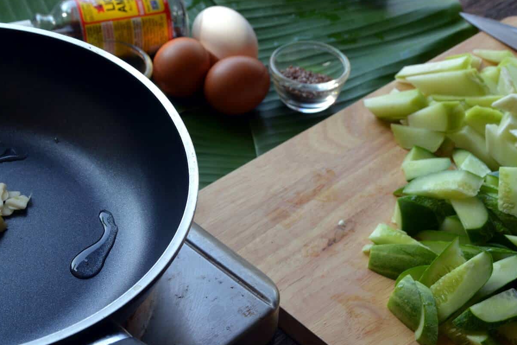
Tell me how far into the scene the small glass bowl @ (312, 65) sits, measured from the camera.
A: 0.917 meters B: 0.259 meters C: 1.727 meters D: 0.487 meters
A
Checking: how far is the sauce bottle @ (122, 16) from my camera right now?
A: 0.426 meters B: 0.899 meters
B
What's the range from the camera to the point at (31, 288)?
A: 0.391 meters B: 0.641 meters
B
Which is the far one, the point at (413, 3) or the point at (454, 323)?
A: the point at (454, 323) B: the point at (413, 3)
B
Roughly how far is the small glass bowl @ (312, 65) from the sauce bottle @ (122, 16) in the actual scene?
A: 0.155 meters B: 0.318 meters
A
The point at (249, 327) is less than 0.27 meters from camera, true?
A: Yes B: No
B
